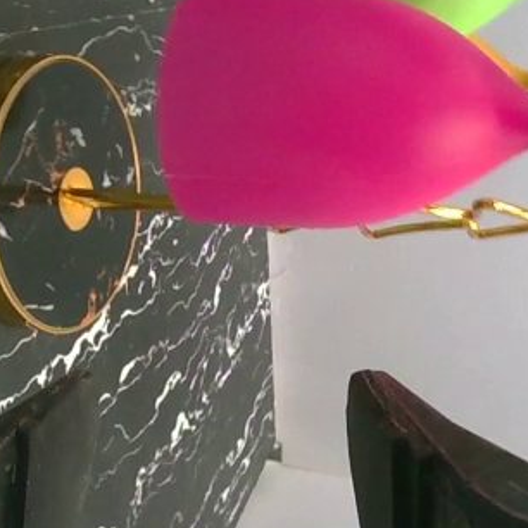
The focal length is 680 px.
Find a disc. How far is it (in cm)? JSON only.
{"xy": [45, 126], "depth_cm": 35.2}
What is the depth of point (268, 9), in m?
0.20
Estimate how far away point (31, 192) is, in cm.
34.7
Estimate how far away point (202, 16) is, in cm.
20.4
